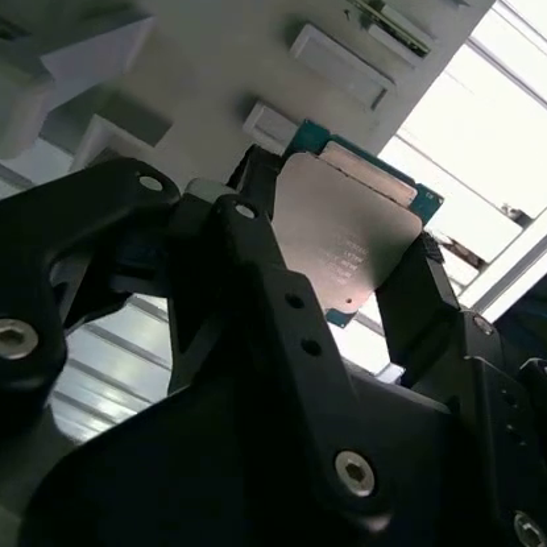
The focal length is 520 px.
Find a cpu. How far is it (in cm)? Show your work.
Position in the image: (344, 227)
Edges: (278, 175), (392, 270)
Span in pixels = √((392 − 278)² + (270 − 175)²) = 148 px
Real span ≈ 4.3 cm
Depth = focal length × real span ÷ span in pixels = 520 × 4.3 ÷ 148 = 15.1 cm
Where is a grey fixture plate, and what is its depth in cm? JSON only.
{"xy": [187, 21], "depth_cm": 26.9}
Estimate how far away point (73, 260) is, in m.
0.087
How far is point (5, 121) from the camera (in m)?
0.155
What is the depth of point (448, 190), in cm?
32.0
